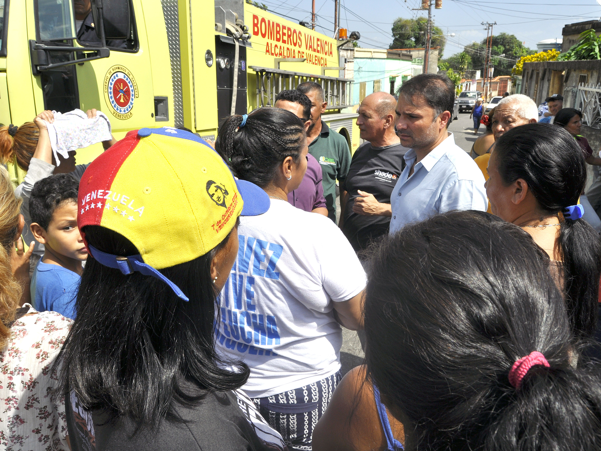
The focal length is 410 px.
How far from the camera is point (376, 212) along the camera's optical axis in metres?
2.82

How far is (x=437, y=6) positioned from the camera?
116 ft

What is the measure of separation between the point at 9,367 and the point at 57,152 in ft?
6.22

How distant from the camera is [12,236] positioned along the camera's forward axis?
4.52 ft

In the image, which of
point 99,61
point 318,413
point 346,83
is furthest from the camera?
point 346,83

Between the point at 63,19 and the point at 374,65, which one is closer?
the point at 63,19

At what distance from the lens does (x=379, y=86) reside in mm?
32631

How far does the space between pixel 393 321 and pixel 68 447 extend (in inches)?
40.9

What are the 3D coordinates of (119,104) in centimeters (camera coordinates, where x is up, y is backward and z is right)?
(99, -336, -148)

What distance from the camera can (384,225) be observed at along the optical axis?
9.82ft

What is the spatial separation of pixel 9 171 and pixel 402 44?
68.6 metres

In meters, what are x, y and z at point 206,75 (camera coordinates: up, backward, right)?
(1.57, -4.30, -0.99)

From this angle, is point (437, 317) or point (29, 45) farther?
point (29, 45)

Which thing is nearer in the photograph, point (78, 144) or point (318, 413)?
point (318, 413)

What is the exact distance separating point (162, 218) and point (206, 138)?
3.88m

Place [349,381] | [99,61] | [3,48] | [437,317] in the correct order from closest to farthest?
1. [437,317]
2. [349,381]
3. [3,48]
4. [99,61]

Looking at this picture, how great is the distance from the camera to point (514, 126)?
3369 millimetres

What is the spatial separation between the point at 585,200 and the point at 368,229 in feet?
5.69

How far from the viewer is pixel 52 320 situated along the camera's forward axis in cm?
118

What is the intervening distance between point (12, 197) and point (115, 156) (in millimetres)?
818

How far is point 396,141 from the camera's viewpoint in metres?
3.38

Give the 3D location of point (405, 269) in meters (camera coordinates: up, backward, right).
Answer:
(-0.09, -0.83, 0.21)

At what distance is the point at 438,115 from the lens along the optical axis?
102 inches
